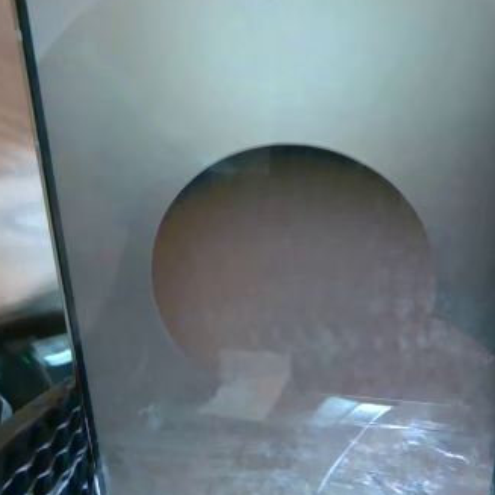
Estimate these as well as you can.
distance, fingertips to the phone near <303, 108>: 0.057 m
